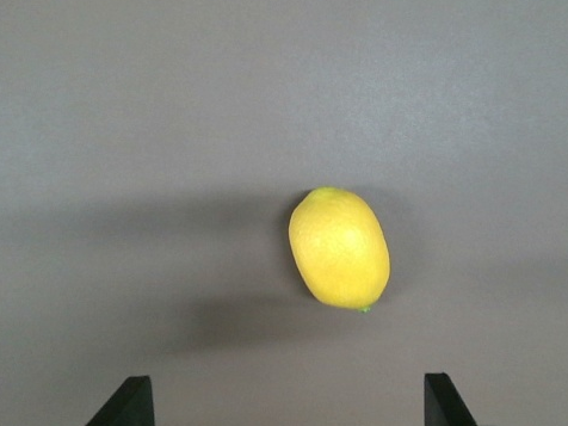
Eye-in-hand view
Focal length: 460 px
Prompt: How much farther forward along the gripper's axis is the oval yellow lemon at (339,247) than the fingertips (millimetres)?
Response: That'd be 123mm.

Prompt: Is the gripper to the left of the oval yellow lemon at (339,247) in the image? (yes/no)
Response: yes

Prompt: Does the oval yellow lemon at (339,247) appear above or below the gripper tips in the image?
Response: The oval yellow lemon at (339,247) appears above the gripper tips in the image.

